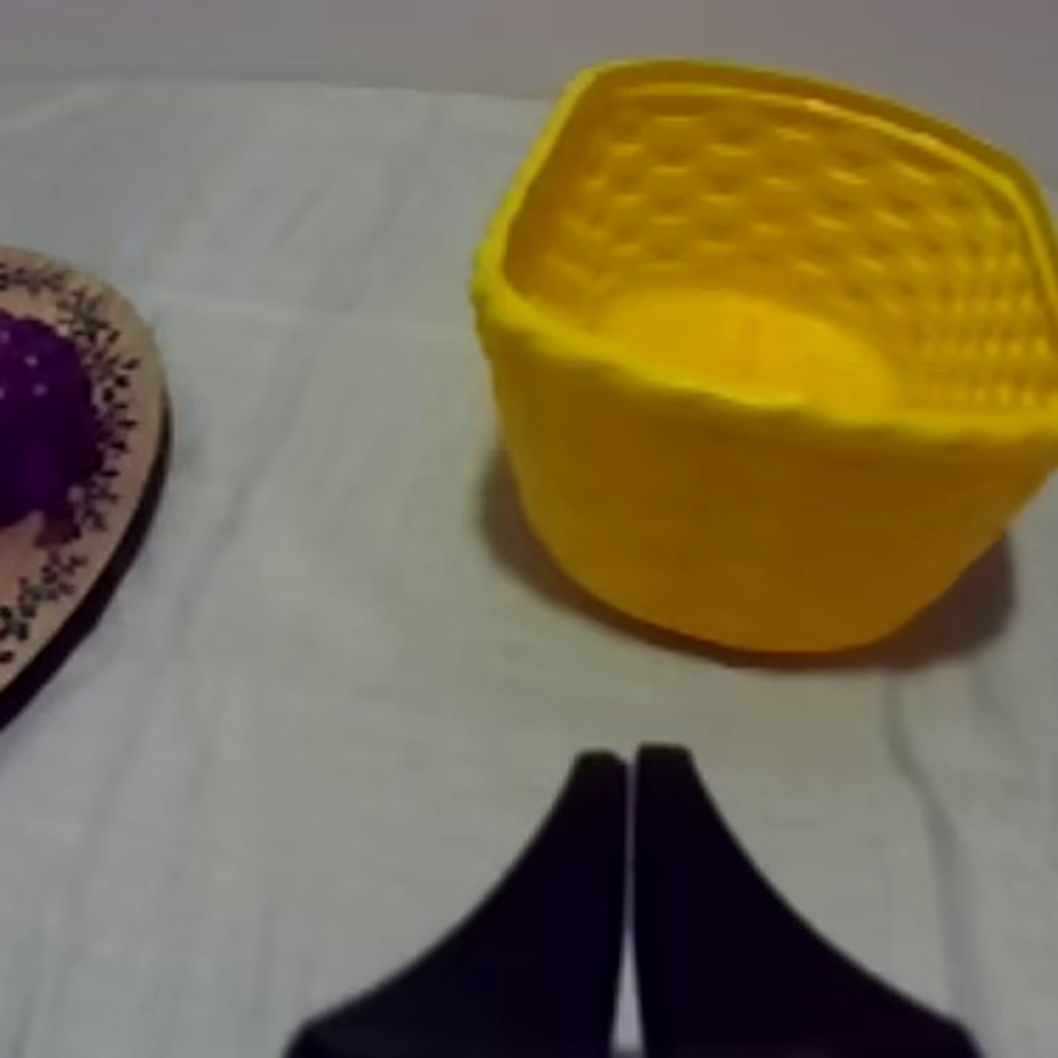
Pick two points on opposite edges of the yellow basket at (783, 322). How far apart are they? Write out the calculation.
True size ≈ 16.6 cm
Opposite edges: (490, 228), (1036, 488)
Size in pixels = sqrt((1036 - 490)^2 + (488 - 228)^2) = 605 px
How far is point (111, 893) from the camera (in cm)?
24.9
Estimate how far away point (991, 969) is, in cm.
27.5
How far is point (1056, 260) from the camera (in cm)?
35.0
